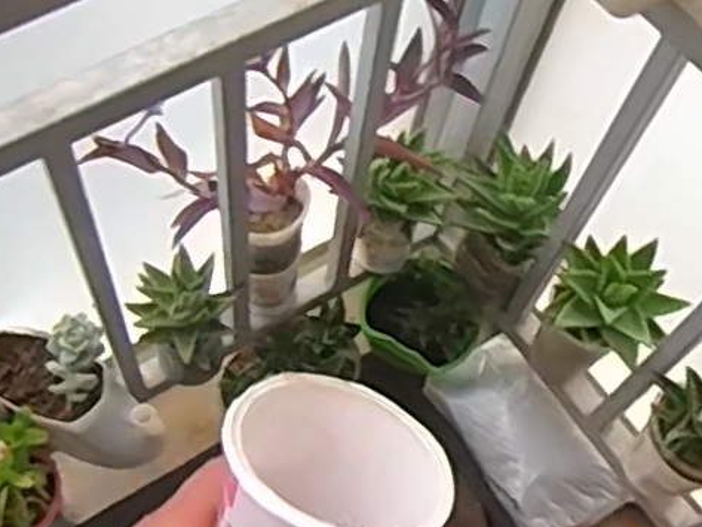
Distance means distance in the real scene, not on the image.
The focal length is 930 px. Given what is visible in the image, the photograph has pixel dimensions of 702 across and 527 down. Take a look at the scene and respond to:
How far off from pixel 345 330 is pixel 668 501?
0.360 metres

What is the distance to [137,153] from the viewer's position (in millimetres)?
746

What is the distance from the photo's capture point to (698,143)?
3.676 ft

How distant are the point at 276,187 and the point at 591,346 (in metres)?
0.324

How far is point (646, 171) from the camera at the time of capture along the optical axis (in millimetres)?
1142

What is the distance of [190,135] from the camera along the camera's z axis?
2.592 feet

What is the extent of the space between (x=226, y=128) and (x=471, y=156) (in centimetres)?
36.9

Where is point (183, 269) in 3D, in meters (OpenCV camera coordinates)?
(-0.161, 0.004, 0.871)

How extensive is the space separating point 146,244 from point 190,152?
113 millimetres

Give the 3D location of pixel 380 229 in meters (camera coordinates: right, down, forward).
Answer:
(0.026, -0.037, 0.947)

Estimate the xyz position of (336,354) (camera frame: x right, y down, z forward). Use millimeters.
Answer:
(-20, 95, 1031)

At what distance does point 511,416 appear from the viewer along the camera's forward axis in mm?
1077

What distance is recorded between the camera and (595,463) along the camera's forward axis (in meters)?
1.079

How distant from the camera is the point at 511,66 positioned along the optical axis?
2.827 ft

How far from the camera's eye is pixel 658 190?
3.726ft

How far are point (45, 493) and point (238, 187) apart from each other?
35.3cm

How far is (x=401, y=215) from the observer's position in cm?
94.7

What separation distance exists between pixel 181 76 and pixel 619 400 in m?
0.580
